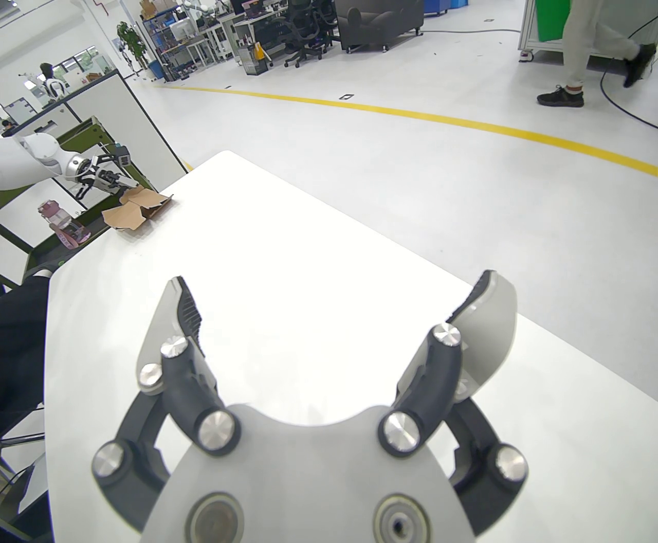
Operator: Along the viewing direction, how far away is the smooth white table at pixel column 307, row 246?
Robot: About 0.414 metres
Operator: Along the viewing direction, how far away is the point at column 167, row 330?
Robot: About 0.087 metres
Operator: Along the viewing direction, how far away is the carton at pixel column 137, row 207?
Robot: About 0.589 metres
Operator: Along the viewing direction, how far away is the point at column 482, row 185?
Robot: About 1.241 metres
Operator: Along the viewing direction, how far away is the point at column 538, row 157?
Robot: About 1.264 metres
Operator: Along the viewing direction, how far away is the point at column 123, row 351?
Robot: About 0.382 metres
